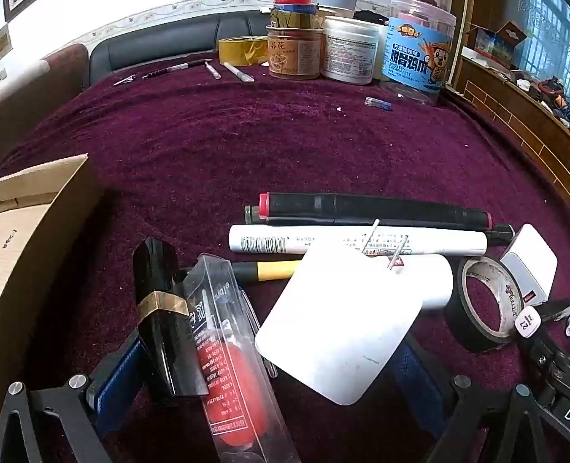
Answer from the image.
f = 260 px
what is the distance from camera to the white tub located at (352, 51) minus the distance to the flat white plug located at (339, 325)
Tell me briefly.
Estimated 21.8 centimeters.
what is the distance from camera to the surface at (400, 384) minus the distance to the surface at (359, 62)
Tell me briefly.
Estimated -22.8 centimeters.
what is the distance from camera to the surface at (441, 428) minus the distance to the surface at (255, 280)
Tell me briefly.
Estimated -6.8 centimeters.
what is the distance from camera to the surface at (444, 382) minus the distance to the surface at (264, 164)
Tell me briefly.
Estimated -12.6 centimeters.
